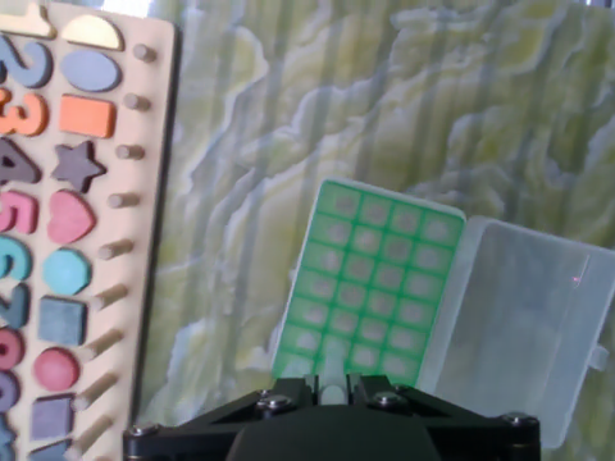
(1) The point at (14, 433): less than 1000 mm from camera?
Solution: yes
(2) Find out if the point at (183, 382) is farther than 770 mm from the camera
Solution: no
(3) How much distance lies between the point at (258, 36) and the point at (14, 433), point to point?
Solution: about 386 mm
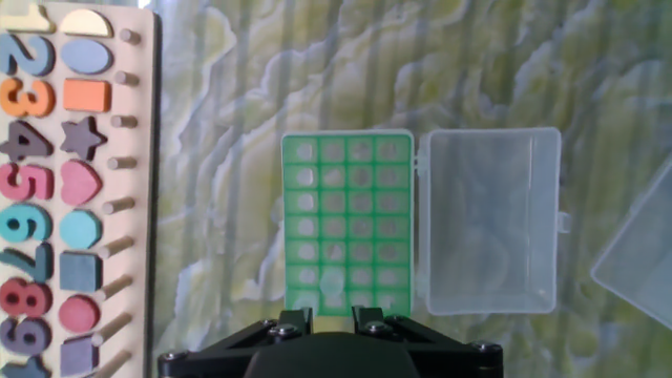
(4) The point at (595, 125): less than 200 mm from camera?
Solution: no
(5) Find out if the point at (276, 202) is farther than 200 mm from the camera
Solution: yes
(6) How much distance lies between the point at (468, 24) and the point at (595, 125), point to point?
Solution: about 145 mm
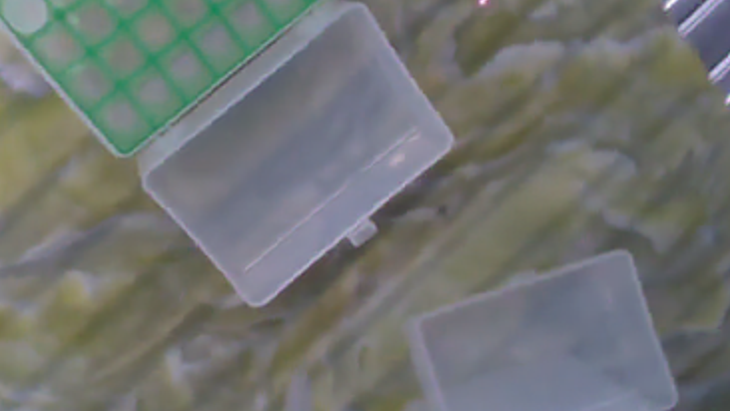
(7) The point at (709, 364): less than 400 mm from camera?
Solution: no
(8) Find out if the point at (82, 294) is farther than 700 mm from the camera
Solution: no
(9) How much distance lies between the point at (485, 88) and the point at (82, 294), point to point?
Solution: about 271 mm
